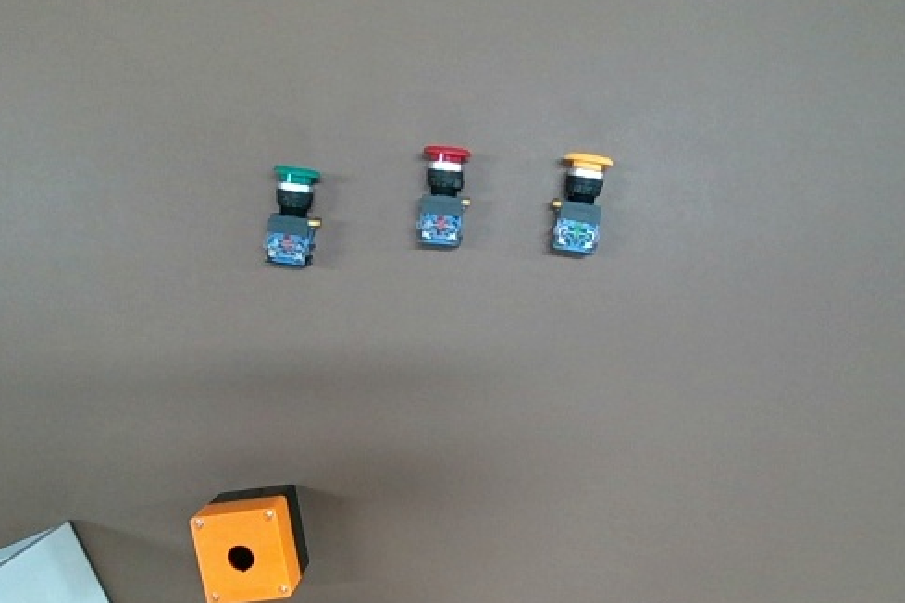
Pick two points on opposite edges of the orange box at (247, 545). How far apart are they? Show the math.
Real size ≈ 8.9 cm
Opposite edges: (196, 553), (304, 538)
Size in the image = √((304 - 196)² + (553 - 538)²) = 109 px
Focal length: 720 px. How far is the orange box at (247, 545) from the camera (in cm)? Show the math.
Distance = focal length · real size / size in the image = 720 · 8.9 / 109 = 58.8 cm
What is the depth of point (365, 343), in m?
0.62
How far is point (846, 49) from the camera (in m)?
0.57
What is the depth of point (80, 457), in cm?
64.2
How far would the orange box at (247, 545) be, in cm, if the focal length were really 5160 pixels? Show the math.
Distance = focal length · real size / size in the image = 5160 · 8.9 / 109 = 421.3 cm
